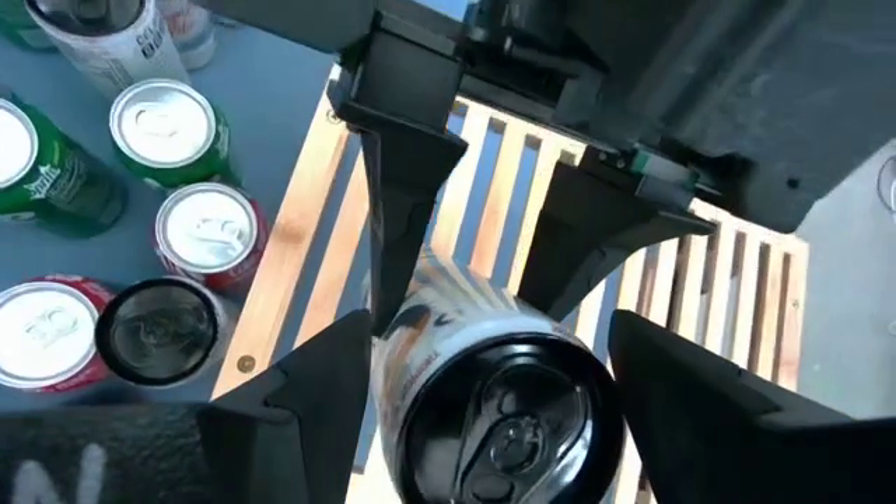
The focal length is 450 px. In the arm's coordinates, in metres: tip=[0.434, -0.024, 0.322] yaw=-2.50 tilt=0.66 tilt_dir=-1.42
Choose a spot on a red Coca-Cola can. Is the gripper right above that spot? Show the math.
Red Coca-Cola can: pixel (51, 307)
Going straight down, the gripper lands at: (378, 342)
Error right in the picture ~ -0.165 m
Error up in the picture ~ 0.016 m
Picture right, in the arm's axes = (cos(yaw), sin(yaw)) = (cos(-2.50), sin(-2.50)) = (-0.801, -0.598)
Picture up, in the arm's axes = (-sin(yaw), cos(yaw)) = (0.598, -0.801)
Move = error right * picture right + error up * picture up = -0.165 * (-0.801, -0.598) + 0.016 * (0.598, -0.801) = (0.142, 0.086) m
Goal = tip + move = (0.434, -0.024) + (0.142, 0.086) = (0.576, 0.062) m
Length of the move = sqrt(0.142**2 + 0.086**2) = 0.166 m
Lined up (within 0.02 m)? 0.166 >= 0.02, so no
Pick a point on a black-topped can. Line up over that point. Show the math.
Black-topped can: pixel (165, 322)
Going straight down, the gripper lands at: (378, 342)
Error right in the picture ~ -0.106 m
Error up in the picture ~ 0.009 m
Picture right, in the arm's axes = (cos(yaw), sin(yaw)) = (cos(-2.50), sin(-2.50)) = (-0.801, -0.598)
Picture up, in the arm's axes = (-sin(yaw), cos(yaw)) = (0.598, -0.801)
Move = error right * picture right + error up * picture up = -0.106 * (-0.801, -0.598) + 0.009 * (0.598, -0.801) = (0.090, 0.056) m
Goal = tip + move = (0.434, -0.024) + (0.090, 0.056) = (0.524, 0.032) m
Length of the move = sqrt(0.090**2 + 0.056**2) = 0.106 m
Lined up to begin with (within 0.02 m)? 0.106 >= 0.02, so no
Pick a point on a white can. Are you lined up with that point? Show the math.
White can: pixel (129, 56)
Going straight down, the gripper lands at: (378, 342)
Error right in the picture ~ -0.144 m
Error up in the picture ~ 0.156 m
Picture right, in the arm's axes = (cos(yaw), sin(yaw)) = (cos(-2.50), sin(-2.50)) = (-0.801, -0.598)
Picture up, in the arm's axes = (-sin(yaw), cos(yaw)) = (0.598, -0.801)
Move = error right * picture right + error up * picture up = -0.144 * (-0.801, -0.598) + 0.156 * (0.598, -0.801) = (0.209, -0.039) m
Goal = tip + move = (0.434, -0.024) + (0.209, -0.039) = (0.643, -0.063) m
Length of the move = sqrt(0.209**2 + (-0.039)**2) = 0.213 m
Lined up (within 0.02 m)? 0.213 >= 0.02, so no
